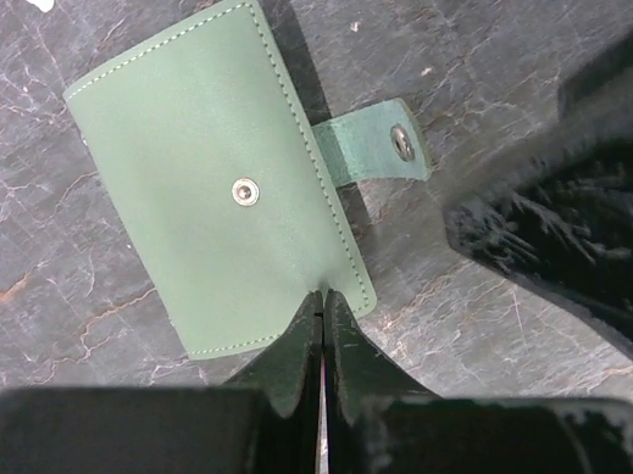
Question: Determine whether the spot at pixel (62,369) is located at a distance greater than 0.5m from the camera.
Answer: no

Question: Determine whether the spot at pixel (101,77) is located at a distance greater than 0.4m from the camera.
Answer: no

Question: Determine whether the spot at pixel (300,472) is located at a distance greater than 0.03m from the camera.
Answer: yes

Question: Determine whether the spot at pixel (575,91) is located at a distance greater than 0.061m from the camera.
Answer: yes

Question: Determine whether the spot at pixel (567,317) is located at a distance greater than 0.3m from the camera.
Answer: no

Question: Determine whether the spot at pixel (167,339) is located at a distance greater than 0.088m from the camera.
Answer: yes

